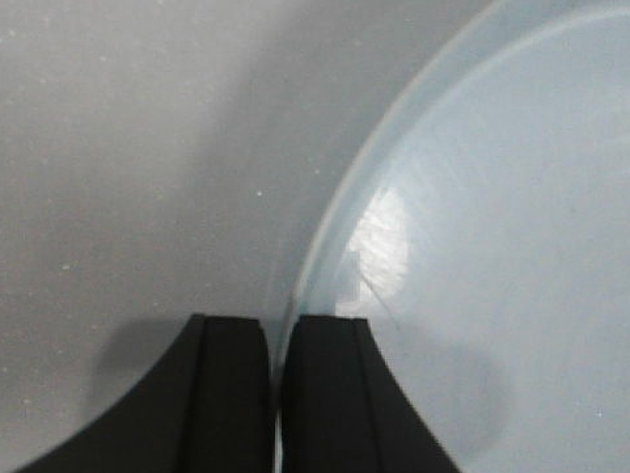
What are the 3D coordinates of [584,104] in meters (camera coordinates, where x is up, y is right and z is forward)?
(0.028, 0.056, 0.138)

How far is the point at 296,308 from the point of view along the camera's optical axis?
128 millimetres

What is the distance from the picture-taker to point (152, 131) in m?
0.12

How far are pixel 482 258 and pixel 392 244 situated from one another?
21 mm

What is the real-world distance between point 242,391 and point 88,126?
0.06 meters

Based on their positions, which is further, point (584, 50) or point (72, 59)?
point (584, 50)

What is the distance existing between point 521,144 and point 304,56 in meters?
0.05

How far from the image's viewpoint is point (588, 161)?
0.463 feet

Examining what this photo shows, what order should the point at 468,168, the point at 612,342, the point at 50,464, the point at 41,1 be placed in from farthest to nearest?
the point at 612,342
the point at 468,168
the point at 41,1
the point at 50,464

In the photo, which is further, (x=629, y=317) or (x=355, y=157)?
(x=629, y=317)

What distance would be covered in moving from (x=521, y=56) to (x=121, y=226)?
86mm

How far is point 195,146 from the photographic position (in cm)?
12.2

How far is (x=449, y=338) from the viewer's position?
13.9 cm

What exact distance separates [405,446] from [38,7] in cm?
9.3

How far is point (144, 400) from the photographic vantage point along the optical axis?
0.276ft

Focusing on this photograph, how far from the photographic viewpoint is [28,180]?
116 millimetres

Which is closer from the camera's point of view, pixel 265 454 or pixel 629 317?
pixel 265 454

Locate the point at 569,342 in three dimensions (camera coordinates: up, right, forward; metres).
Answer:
(-0.024, 0.057, 0.149)

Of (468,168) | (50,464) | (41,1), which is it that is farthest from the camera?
(468,168)

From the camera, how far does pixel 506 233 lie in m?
0.14

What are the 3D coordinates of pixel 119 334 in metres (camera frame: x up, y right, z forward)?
(-0.020, -0.039, 0.126)

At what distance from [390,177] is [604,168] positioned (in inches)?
1.95

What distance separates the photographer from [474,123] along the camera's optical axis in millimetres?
131
